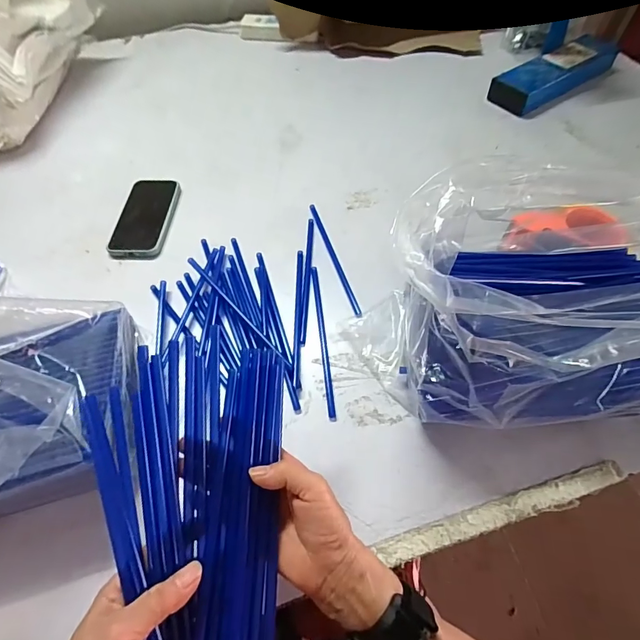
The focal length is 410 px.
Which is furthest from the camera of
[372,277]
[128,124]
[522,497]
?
[128,124]

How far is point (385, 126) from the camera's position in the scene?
2.638 ft

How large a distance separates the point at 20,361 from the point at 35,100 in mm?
653

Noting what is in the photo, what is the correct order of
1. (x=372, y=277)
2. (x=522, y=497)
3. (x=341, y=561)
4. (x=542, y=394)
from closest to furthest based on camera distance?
(x=341, y=561), (x=542, y=394), (x=522, y=497), (x=372, y=277)

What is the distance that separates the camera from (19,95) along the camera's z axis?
2.344 ft

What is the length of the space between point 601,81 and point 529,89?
228mm

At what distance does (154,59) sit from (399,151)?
588mm

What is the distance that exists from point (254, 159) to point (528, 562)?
112.6 centimetres

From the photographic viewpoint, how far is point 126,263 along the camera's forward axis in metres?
0.601

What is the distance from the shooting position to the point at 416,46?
37.46 inches

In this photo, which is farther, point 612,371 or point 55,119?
point 55,119

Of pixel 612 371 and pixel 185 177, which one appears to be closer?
pixel 612 371

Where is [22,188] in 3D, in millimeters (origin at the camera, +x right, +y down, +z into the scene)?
(-507, -224, 702)

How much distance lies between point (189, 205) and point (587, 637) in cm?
123.9

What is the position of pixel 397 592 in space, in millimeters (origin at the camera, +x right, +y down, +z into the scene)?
(57, 201, 305)

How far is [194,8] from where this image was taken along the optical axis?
4.228 ft

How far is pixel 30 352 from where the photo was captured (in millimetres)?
398

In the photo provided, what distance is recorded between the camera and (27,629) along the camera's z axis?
1.210 ft

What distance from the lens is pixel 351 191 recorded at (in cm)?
67.7

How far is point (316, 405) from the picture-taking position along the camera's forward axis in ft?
1.562

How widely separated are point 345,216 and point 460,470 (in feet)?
1.319

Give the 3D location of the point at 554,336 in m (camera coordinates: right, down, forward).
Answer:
(0.179, 0.013, 0.314)

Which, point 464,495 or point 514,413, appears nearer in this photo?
point 514,413
